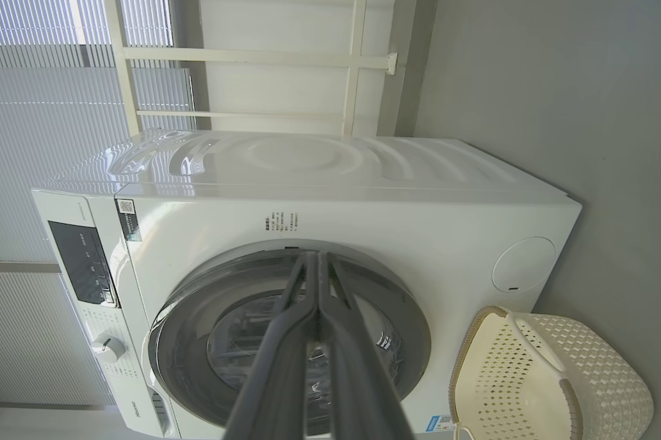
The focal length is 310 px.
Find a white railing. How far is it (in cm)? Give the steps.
Location: (355, 61)
Opposite edges: (114, 58), (396, 58)
Apparent span = 396 - 114 = 282 px
Physical span ≈ 95.1 cm
Distance from the camera = focal length * physical span / apparent span = 310 * 95.1 / 282 = 104.5 cm
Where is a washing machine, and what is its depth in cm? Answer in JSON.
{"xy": [187, 216], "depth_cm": 42.5}
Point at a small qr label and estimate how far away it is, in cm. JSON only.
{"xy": [124, 203], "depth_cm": 42.0}
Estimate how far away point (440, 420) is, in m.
0.662
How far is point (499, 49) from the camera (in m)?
0.656
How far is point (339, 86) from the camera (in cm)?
113.5
